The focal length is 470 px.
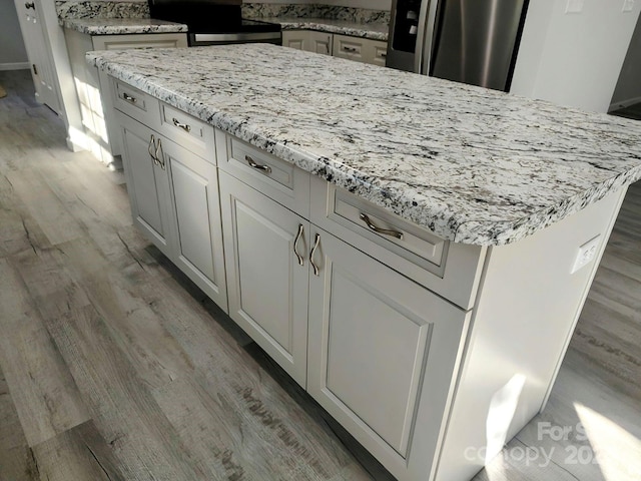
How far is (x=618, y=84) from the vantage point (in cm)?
553

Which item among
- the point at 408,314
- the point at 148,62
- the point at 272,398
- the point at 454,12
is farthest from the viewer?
the point at 454,12

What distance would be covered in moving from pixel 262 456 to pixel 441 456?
593mm

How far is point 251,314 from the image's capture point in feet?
5.65

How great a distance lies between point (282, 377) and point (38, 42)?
404cm

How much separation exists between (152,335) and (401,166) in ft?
4.56

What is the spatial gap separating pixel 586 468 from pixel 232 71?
1.88 meters

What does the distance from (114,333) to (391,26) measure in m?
2.69

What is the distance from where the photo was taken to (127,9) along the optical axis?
3.63m

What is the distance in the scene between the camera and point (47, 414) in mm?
1587

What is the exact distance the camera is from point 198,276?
2.00m

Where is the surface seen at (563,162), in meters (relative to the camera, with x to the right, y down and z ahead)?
(0.56, -0.18, 1.09)

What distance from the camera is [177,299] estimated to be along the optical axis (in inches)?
85.7

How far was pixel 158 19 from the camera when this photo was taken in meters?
3.66

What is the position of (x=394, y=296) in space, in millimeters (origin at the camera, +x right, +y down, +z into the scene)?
(166, 126, 1065)

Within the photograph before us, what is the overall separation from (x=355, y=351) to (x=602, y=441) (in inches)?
38.1

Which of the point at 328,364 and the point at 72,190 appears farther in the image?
the point at 72,190

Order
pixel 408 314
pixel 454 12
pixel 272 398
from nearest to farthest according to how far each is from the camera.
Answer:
pixel 408 314, pixel 272 398, pixel 454 12

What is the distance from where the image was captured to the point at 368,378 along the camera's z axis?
1.26 meters

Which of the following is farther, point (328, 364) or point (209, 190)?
point (209, 190)

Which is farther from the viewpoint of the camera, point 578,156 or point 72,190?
point 72,190

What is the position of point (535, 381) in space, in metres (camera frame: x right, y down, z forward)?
(0.66, 0.43, 1.44)

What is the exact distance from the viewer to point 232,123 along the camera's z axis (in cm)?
132
